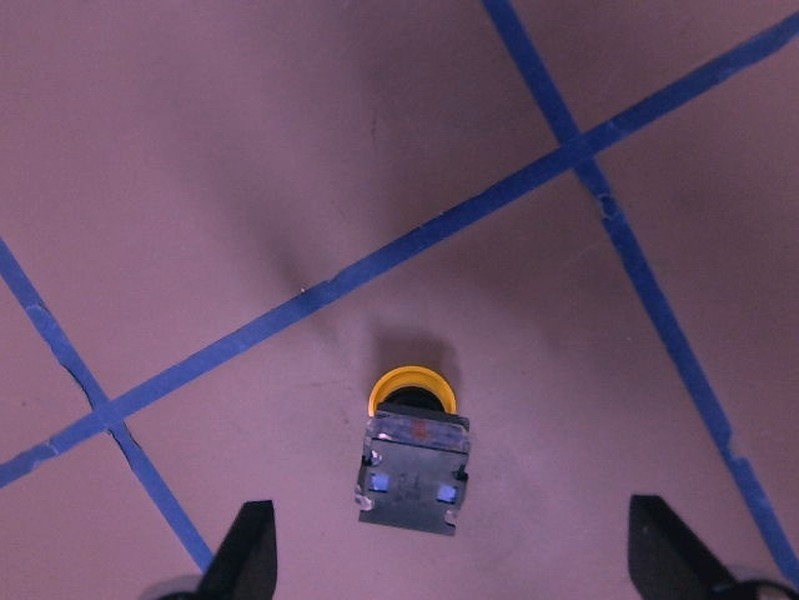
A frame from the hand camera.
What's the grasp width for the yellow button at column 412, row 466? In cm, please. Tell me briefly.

Approximately 3.6 cm.

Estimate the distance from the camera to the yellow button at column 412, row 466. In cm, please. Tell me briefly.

Around 19.7 cm.

